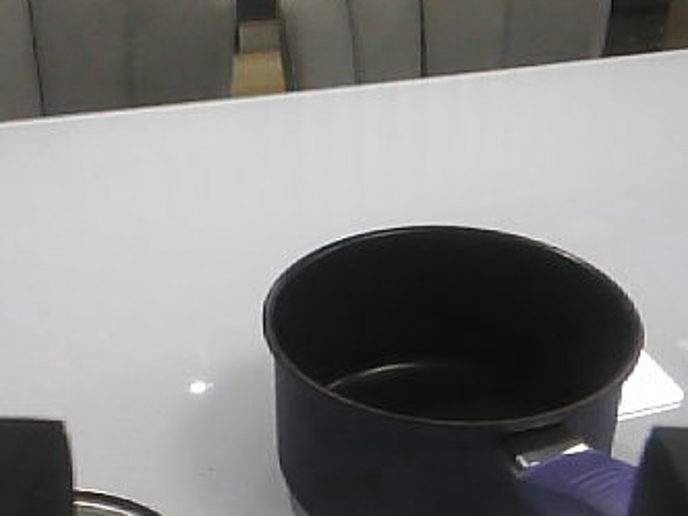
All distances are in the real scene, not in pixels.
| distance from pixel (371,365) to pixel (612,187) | 32cm |
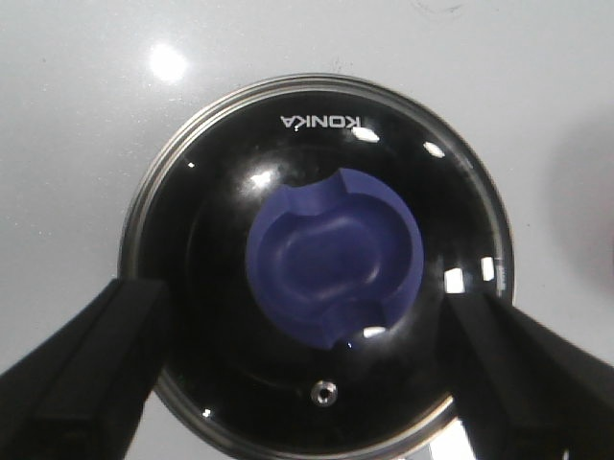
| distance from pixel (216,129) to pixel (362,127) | 7cm |
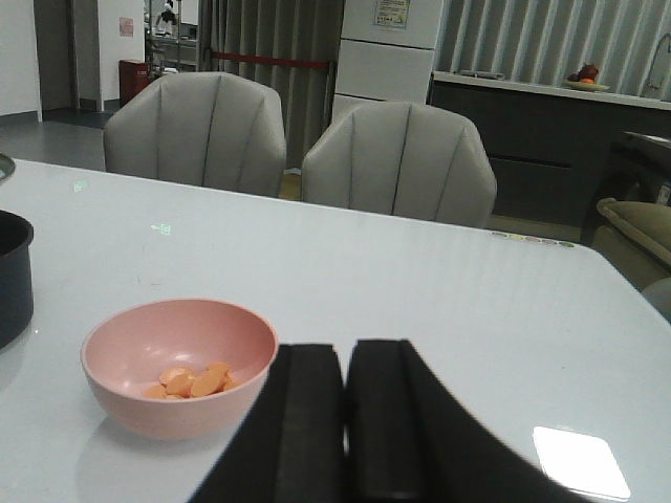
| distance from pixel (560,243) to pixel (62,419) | 77cm |
